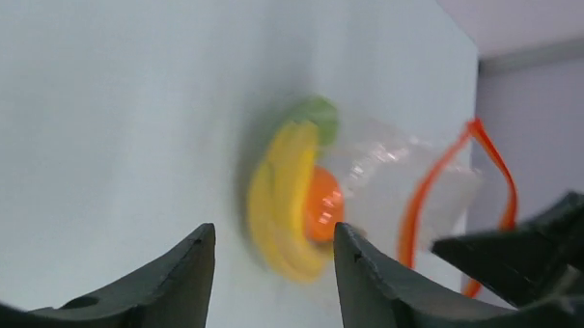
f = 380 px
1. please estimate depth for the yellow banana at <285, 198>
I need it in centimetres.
35.2
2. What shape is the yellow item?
Long and curved
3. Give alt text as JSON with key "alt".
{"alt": "Blurry view of a gripper over a pale surface with yellow, orange and green items and a red-orange loop"}
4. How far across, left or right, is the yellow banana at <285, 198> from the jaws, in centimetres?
1.1 to the right
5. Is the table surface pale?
Yes, it's pale
